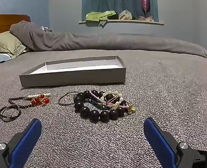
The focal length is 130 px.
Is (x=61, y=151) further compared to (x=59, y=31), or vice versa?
(x=59, y=31)

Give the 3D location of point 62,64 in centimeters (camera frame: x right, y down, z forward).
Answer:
(-15.7, -7.8, 47.4)

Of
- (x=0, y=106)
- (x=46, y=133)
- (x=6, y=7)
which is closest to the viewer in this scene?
(x=46, y=133)

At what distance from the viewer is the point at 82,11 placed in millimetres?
2145

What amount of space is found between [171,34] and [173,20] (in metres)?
0.294

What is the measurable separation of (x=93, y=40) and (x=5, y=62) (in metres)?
0.718

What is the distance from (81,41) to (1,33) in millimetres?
919

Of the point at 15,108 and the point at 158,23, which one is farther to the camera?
the point at 158,23

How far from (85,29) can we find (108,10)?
2.723ft

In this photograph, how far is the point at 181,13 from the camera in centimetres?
182.7

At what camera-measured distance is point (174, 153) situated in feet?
0.208

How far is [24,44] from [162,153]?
1.371 metres

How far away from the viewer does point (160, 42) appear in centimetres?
82.7

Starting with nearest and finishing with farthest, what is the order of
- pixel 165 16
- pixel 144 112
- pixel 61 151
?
pixel 61 151 < pixel 144 112 < pixel 165 16

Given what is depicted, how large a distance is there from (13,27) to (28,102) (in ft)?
4.098

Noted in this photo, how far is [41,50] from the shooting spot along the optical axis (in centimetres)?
104.6

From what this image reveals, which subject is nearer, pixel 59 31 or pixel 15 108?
pixel 15 108

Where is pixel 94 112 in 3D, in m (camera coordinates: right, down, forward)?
(-0.013, 0.040, 0.175)

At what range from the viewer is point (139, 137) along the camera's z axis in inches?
5.97

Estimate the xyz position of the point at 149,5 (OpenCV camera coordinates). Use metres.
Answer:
(1.048, -1.700, 2.258)

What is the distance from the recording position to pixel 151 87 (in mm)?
276

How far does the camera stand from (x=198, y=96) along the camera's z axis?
0.210m

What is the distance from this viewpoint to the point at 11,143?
0.062 meters
